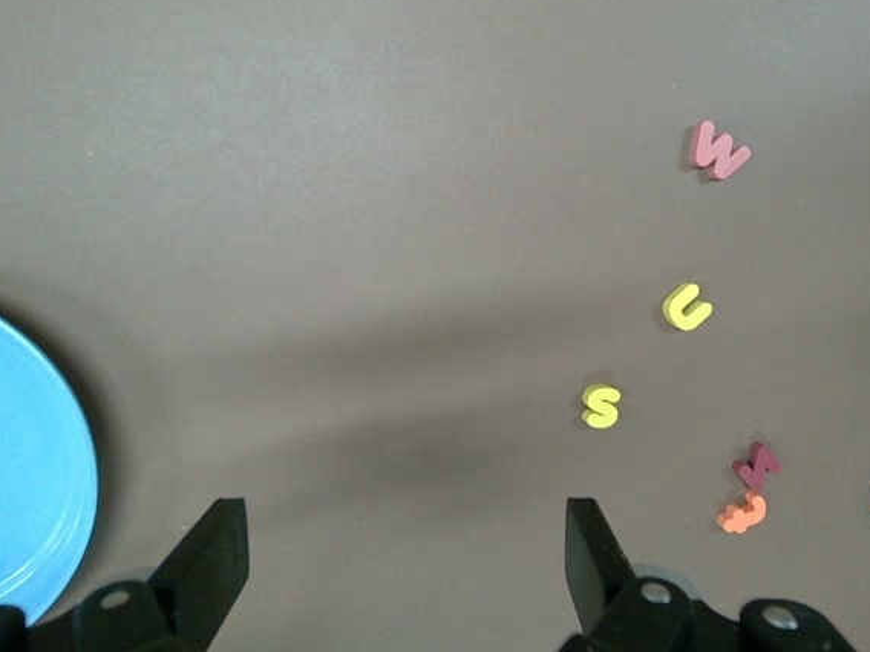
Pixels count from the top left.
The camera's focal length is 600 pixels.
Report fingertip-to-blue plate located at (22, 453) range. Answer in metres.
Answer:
Approx. 0.238 metres.
